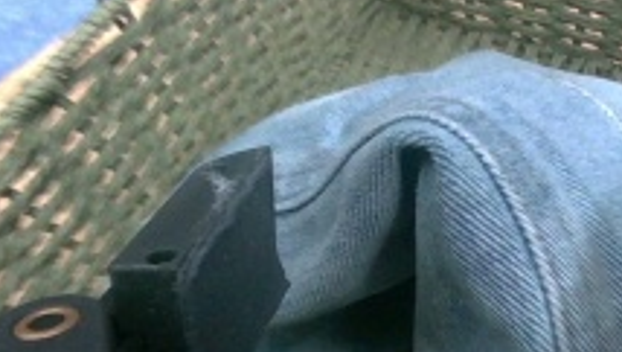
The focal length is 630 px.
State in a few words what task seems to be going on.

Handling clothing in a woven basket

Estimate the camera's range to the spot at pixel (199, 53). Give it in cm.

22.8 centimeters

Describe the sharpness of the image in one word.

Blurry

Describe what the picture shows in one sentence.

A dark gripper finger is next to a crumpled piece of light blue denim, with a greenish woven surface behind it.

